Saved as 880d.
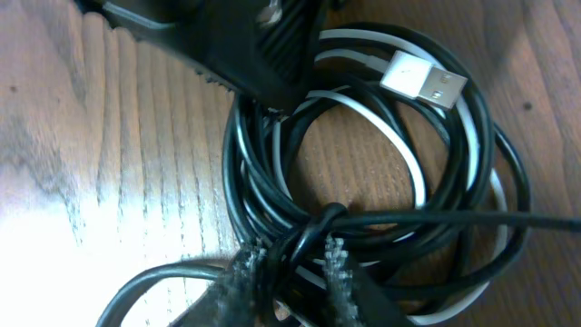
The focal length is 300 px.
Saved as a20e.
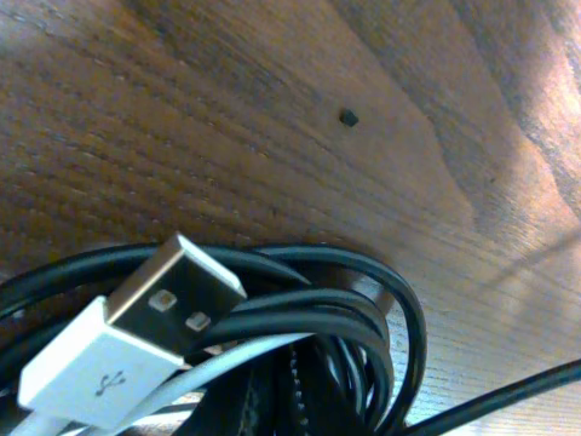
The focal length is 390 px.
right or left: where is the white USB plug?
left
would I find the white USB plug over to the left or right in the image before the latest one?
right
